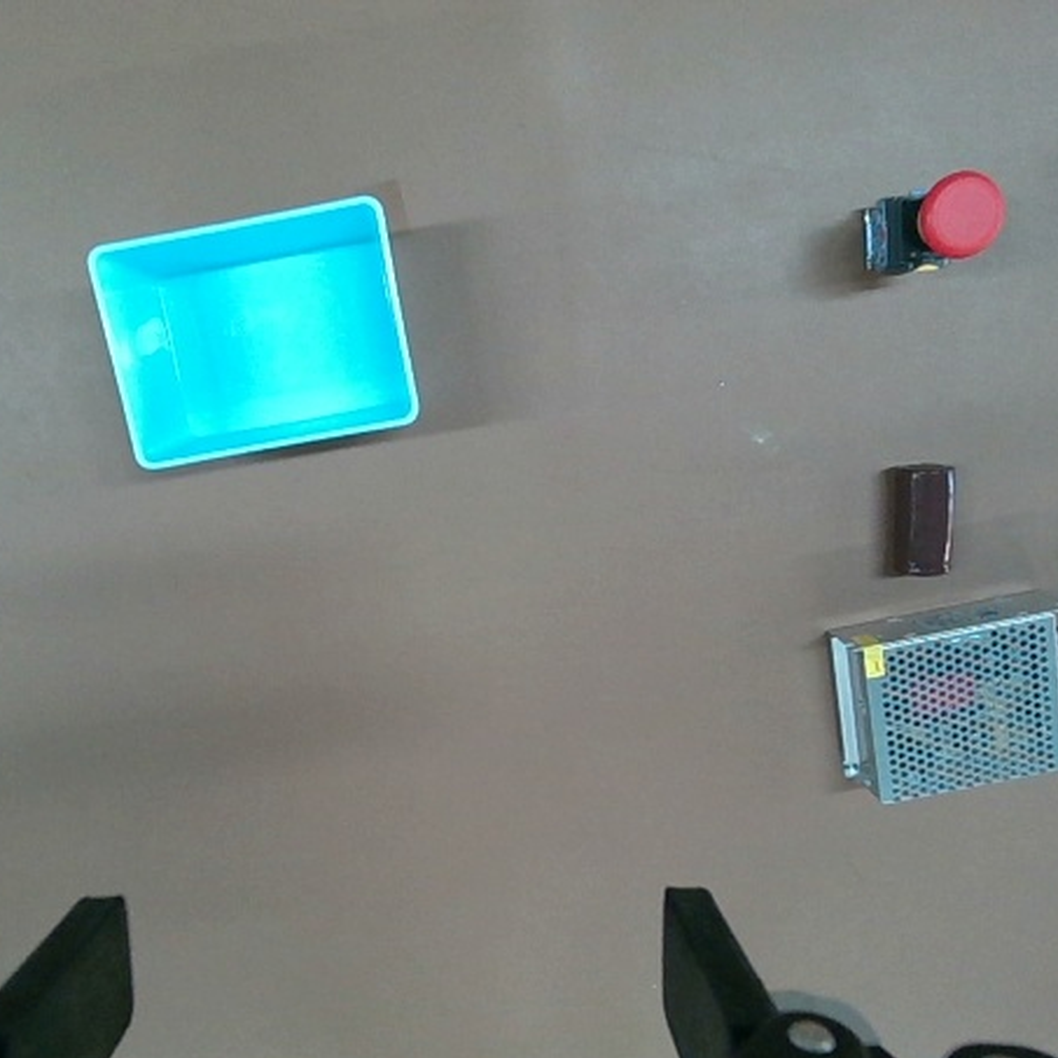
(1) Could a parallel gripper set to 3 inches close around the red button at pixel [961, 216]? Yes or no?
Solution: Yes.
